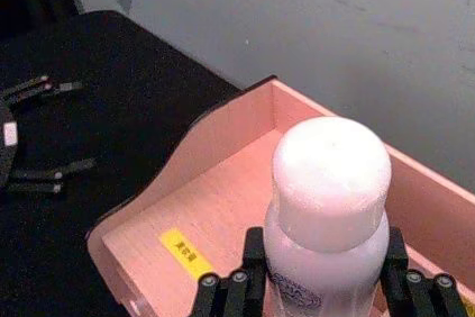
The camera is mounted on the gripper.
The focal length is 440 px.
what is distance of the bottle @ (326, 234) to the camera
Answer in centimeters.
about 12.0 cm

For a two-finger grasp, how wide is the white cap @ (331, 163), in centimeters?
about 3.1 cm

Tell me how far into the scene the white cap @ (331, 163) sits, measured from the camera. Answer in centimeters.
about 11.8 cm

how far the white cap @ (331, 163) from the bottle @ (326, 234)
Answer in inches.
about 0.8 in

